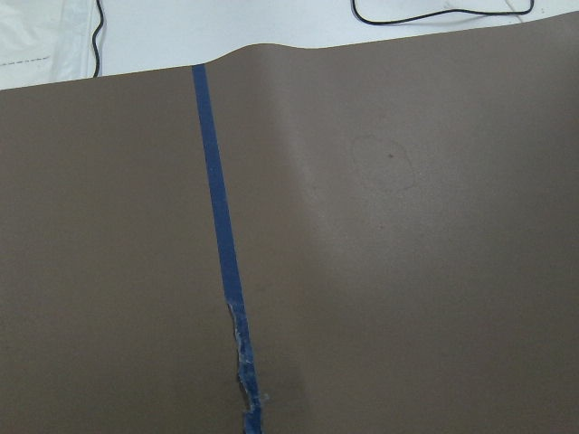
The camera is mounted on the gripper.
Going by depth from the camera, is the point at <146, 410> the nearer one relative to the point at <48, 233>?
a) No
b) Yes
b
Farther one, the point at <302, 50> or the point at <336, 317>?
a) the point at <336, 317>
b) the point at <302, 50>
b
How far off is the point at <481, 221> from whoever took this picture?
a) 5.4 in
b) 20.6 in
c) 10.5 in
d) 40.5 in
c
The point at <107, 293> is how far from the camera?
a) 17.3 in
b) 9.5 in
b
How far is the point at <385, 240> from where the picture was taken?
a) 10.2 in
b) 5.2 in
a
